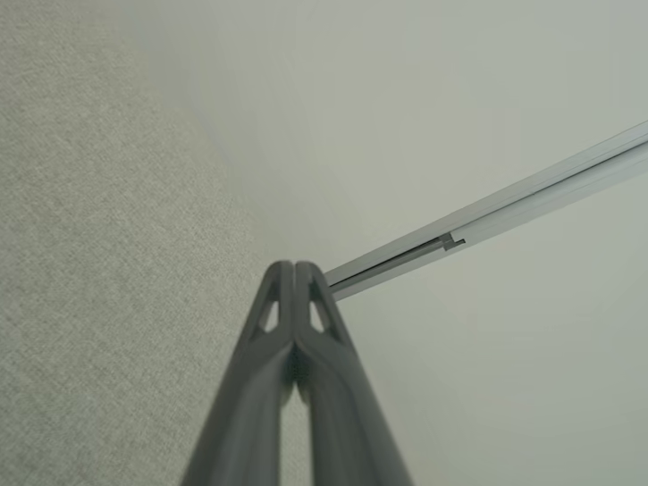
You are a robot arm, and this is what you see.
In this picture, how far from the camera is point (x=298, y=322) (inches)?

3.4 in, roughly.

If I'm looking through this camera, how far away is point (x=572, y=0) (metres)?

It's 0.572 m away.

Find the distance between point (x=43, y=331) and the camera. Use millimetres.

I'd say 177 mm.

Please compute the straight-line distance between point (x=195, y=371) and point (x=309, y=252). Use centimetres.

approx 54.5 cm

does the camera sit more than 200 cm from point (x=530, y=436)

nope

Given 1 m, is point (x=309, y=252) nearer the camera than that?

yep

